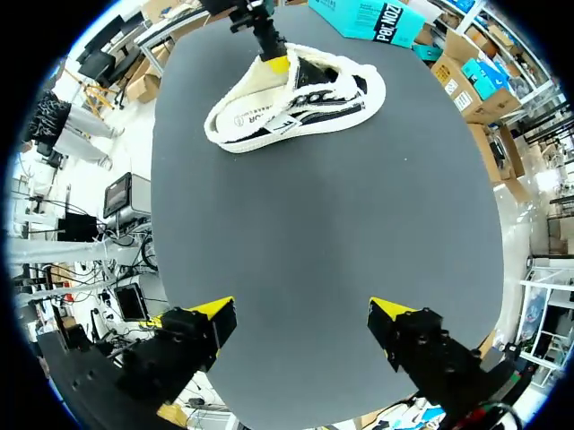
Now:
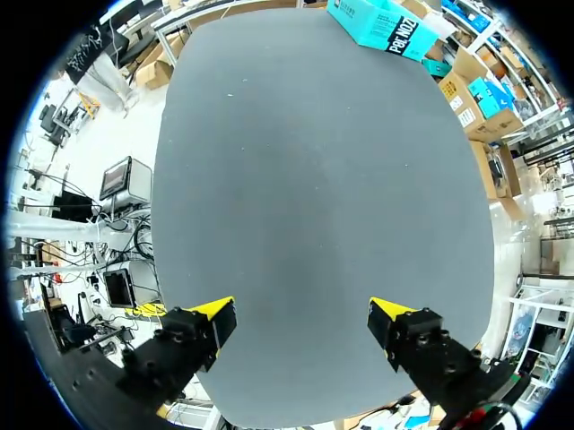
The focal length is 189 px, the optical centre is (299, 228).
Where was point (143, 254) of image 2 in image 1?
[152, 267]
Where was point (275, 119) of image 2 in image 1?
hidden
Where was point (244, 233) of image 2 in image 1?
[242, 243]
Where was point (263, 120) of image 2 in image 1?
hidden
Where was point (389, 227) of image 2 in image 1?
[390, 225]
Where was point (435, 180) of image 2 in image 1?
[435, 171]
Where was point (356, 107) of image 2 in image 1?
hidden
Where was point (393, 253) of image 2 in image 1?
[395, 252]
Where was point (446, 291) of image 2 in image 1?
[453, 285]
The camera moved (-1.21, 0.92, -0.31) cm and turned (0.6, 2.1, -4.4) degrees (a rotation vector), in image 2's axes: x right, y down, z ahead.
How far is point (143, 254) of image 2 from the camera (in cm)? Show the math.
Match in image 1: (152, 267)
Lens distortion: too large to triangulate
Estimated depth ≈ 80.2 cm
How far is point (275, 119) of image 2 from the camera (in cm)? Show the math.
Match in image 1: hidden, so can't triangulate
Estimated depth ≈ 25.5 cm
